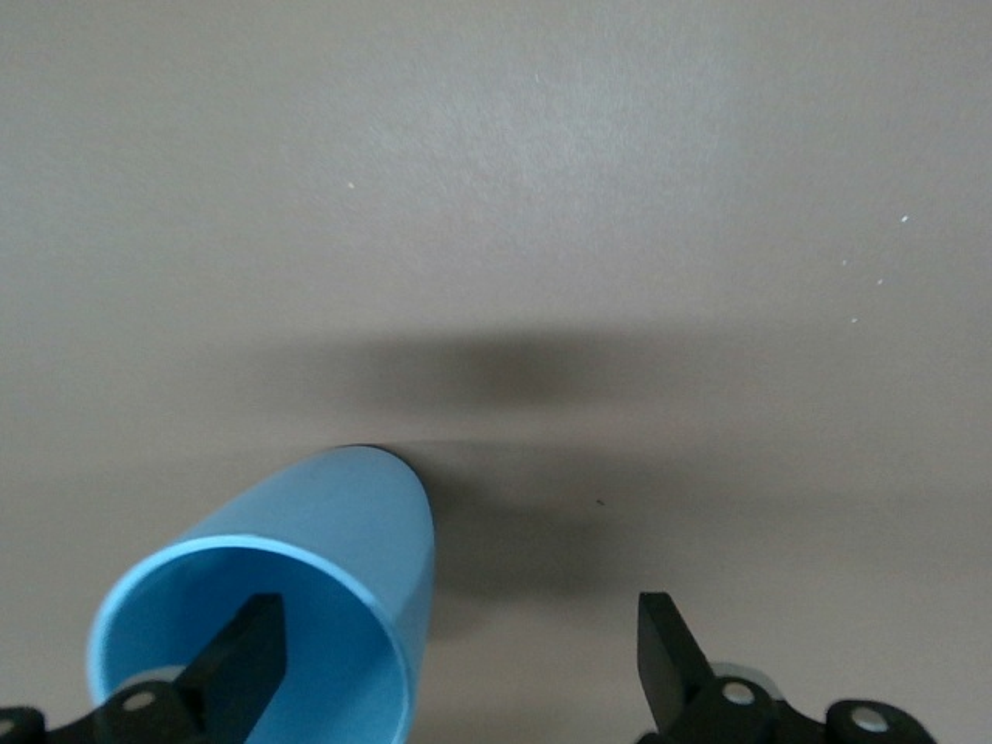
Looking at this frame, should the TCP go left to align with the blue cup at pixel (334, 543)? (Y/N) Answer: Y.
